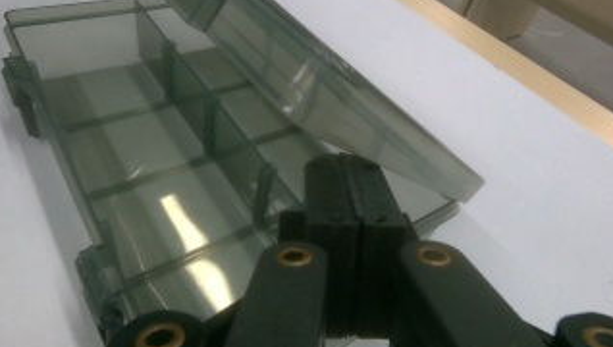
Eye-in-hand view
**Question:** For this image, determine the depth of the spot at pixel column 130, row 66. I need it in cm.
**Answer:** 25.1 cm.

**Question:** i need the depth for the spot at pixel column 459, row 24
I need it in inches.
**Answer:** 17.5 in.

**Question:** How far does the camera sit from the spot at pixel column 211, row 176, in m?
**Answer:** 0.205 m.

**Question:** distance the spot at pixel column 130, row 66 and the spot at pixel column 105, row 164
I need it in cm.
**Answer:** 8.1 cm.

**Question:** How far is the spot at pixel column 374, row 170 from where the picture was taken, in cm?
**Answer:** 10.4 cm.

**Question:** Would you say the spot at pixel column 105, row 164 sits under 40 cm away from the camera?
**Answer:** Yes.

